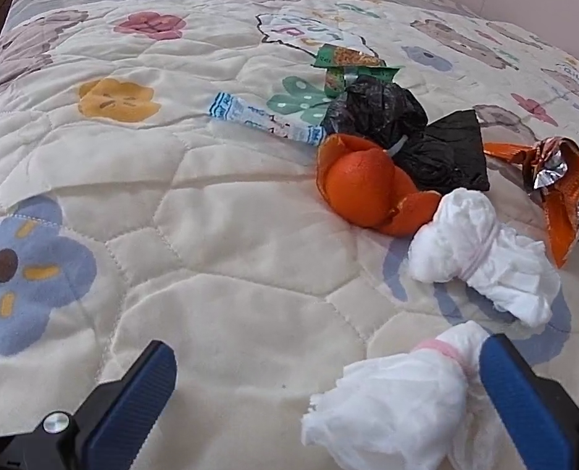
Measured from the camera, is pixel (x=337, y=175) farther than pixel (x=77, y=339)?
yes
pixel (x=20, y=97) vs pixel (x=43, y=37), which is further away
pixel (x=43, y=37)
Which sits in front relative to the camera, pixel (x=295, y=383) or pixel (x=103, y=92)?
pixel (x=295, y=383)
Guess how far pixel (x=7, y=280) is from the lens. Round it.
13 cm
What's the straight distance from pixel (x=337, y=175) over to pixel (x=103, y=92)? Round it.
18 cm
